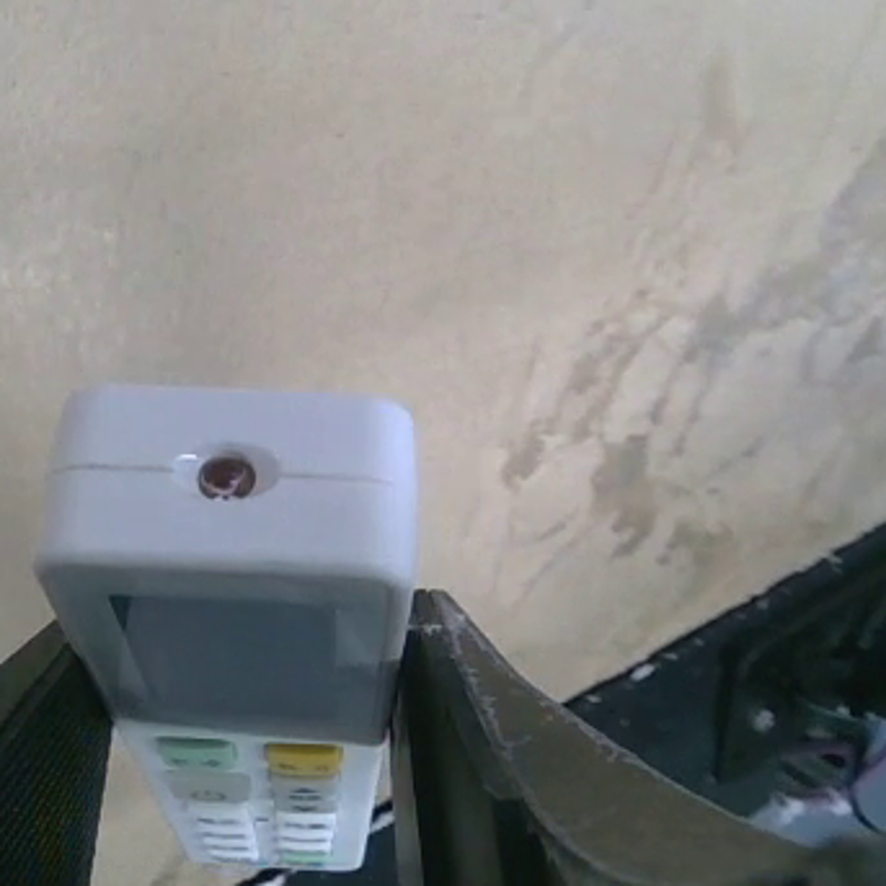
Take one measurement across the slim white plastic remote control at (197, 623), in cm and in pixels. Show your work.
True size: about 3.4 cm
Opposite edges: (57, 613), (405, 638)
Size in the image = sqrt((405 - 57)^2 + (638 - 613)^2) = 349 px
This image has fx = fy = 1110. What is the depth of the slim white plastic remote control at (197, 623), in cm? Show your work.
Depth = focal length * true size / size in the image = 1110 * 3.4 / 349 = 10.8 cm
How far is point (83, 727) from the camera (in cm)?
11.8
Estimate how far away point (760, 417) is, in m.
0.376
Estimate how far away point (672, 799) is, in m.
0.081
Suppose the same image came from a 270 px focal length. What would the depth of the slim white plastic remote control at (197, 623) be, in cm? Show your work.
Depth = focal length * true size / size in the image = 270 * 3.4 / 349 = 2.6 cm
